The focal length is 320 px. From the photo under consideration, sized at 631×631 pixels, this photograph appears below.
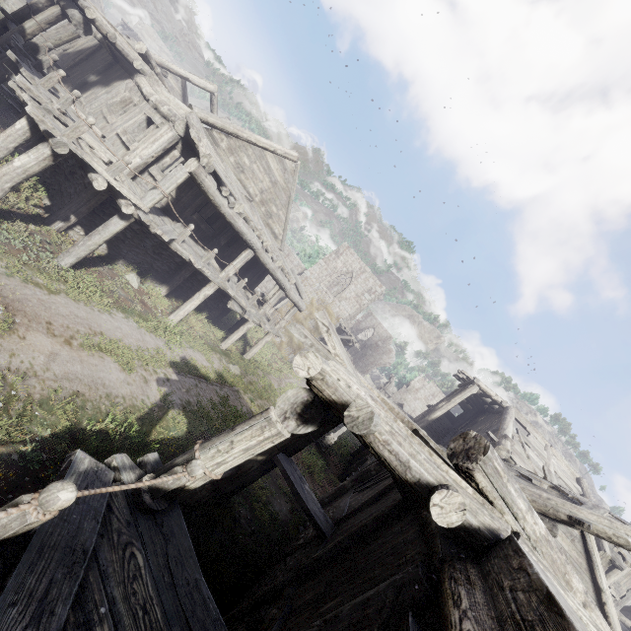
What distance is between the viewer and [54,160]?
24.8 ft

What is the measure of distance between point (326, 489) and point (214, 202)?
48.0 feet

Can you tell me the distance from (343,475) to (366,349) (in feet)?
109

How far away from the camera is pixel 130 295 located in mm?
11977

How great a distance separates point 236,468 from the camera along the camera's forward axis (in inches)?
227

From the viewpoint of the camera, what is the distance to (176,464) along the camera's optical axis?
382cm

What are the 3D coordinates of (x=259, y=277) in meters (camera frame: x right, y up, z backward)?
(-3.30, 2.25, -18.67)

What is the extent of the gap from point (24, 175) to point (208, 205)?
258 inches

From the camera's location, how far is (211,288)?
44.4 ft

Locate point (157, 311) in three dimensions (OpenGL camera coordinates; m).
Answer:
(-6.48, 0.18, -12.91)

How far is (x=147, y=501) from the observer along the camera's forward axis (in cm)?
353

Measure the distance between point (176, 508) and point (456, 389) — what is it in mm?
22615

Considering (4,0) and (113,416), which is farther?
(4,0)

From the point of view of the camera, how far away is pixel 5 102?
1347 centimetres

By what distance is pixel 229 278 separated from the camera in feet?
45.4

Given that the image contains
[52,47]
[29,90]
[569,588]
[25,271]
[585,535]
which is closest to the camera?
[569,588]

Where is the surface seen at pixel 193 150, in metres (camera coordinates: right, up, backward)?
(-4.47, 6.06, -11.59)

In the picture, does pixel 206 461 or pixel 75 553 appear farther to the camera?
pixel 206 461

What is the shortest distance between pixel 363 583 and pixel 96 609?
2679mm

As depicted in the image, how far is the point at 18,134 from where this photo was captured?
8469 millimetres

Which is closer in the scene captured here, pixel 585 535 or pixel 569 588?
pixel 569 588

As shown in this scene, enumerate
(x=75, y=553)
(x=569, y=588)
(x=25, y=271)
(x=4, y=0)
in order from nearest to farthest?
(x=75, y=553) < (x=569, y=588) < (x=25, y=271) < (x=4, y=0)

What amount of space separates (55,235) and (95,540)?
35.4 ft
